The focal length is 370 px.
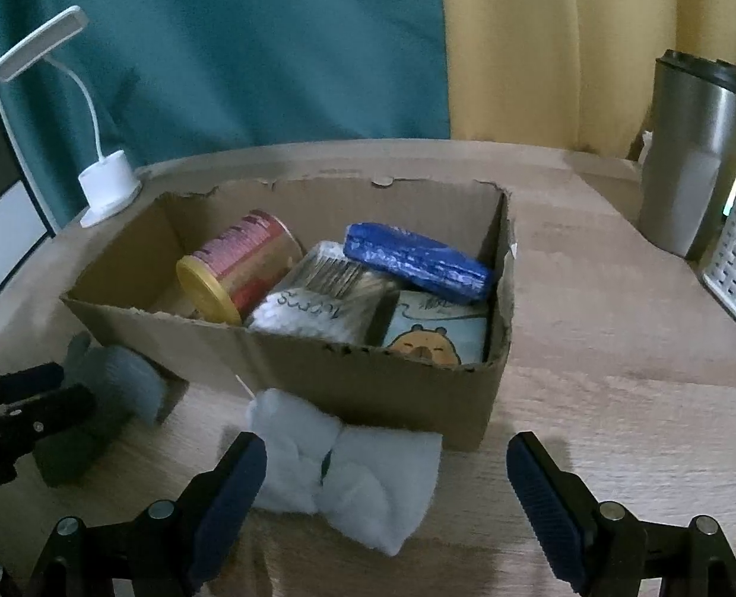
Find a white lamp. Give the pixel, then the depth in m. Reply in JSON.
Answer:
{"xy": [107, 185], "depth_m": 0.434}

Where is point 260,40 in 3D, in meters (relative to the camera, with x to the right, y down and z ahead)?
(-0.142, -0.341, 0.376)

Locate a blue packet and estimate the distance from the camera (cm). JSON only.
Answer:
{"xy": [421, 262], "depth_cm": 16.8}

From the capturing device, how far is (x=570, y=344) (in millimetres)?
183

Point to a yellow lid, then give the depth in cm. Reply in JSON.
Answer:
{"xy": [204, 291], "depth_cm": 18.6}

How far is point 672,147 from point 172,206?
38.6cm

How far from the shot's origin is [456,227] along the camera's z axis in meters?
0.204

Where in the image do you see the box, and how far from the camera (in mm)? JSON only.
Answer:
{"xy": [368, 381], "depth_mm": 122}

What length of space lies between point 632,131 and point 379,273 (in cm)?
43.3

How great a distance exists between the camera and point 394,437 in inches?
5.01

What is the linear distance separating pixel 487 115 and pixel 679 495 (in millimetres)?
434

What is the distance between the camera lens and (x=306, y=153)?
1.507 ft

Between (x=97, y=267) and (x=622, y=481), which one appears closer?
(x=622, y=481)

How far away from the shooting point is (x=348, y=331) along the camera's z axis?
0.171m

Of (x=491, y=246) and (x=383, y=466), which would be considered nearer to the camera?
(x=383, y=466)

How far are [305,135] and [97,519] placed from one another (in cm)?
50.3

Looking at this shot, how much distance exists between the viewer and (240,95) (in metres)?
0.450

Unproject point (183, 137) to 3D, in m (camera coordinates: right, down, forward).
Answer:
(-0.312, -0.279, 0.524)

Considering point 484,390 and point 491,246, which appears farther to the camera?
point 491,246

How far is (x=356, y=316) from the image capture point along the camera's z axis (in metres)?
0.176

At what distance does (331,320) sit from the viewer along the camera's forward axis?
174 millimetres

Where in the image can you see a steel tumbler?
(688,156)
